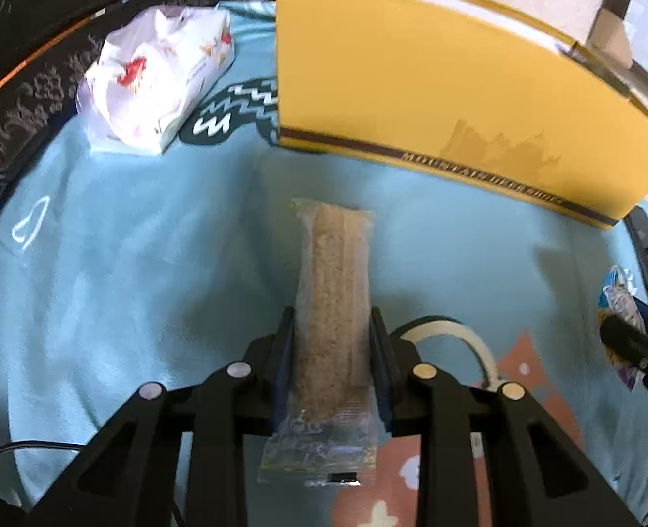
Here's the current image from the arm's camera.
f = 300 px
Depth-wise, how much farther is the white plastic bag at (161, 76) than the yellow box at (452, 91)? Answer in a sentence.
The white plastic bag at (161, 76) sits 43 millimetres further back.

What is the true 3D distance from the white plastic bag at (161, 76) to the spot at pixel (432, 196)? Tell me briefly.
About 234 millimetres.

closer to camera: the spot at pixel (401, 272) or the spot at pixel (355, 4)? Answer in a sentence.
That's the spot at pixel (355, 4).

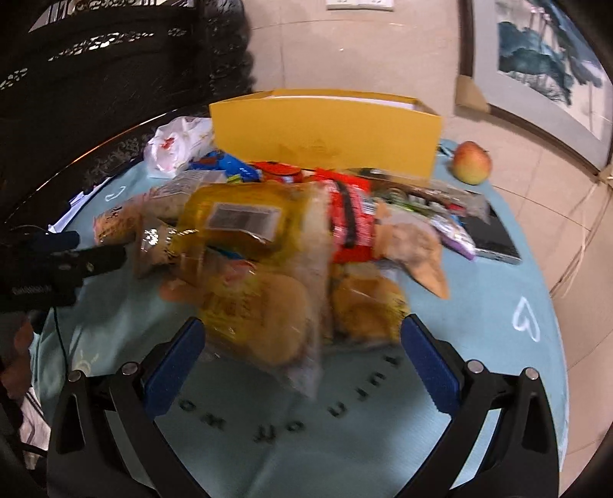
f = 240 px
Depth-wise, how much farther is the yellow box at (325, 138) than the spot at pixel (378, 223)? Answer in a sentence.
The yellow box at (325, 138) sits 94 millimetres further back.

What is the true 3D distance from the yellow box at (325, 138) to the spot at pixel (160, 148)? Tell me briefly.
About 321 millimetres.

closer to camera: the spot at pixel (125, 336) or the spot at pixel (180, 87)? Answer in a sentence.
That's the spot at pixel (125, 336).

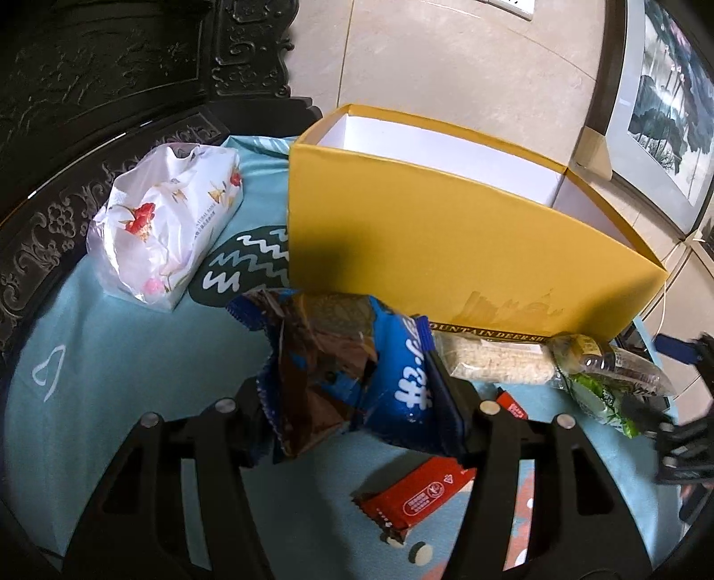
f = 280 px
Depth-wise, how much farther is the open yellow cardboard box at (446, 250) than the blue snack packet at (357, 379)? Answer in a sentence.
The open yellow cardboard box at (446, 250) sits 55 millimetres further back.

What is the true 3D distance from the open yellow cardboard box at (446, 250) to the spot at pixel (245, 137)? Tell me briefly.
About 328 millimetres.

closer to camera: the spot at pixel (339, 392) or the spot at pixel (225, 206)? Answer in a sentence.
That's the spot at pixel (339, 392).

